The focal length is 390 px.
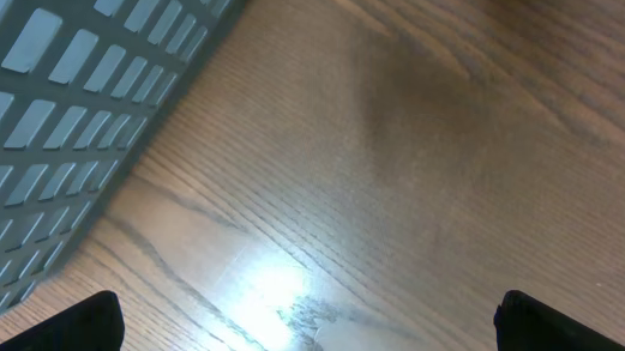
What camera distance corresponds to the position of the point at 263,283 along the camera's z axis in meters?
0.301

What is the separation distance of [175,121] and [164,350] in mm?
186

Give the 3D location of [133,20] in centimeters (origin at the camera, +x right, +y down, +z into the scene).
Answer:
(-8.6, -7.4, 18.4)

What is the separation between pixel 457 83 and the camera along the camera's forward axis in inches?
11.17

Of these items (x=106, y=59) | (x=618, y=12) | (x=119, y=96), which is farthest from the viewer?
(x=618, y=12)

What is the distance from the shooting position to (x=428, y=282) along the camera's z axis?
285 millimetres

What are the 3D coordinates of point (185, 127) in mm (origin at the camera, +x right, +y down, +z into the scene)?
(-102, -38, 310)

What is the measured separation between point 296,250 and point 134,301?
143mm

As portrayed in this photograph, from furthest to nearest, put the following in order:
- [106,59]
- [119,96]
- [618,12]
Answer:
[618,12] > [119,96] > [106,59]

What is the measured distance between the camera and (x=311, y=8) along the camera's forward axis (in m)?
0.298

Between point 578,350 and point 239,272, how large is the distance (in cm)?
26.2

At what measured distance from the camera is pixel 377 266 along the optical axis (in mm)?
290

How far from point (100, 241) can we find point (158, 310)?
76 millimetres

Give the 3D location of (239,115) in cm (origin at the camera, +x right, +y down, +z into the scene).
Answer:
(-5.7, -4.7, 30.5)

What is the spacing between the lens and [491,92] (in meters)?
0.281

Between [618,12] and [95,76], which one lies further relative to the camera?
[618,12]

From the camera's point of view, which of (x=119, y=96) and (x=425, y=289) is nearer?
(x=119, y=96)

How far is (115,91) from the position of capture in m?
0.208

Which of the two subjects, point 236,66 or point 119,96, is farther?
point 236,66

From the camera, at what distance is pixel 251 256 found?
0.992 feet

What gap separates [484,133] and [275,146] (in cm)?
15.3

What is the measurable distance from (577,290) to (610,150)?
0.328 ft

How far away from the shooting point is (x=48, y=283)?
1.069 ft
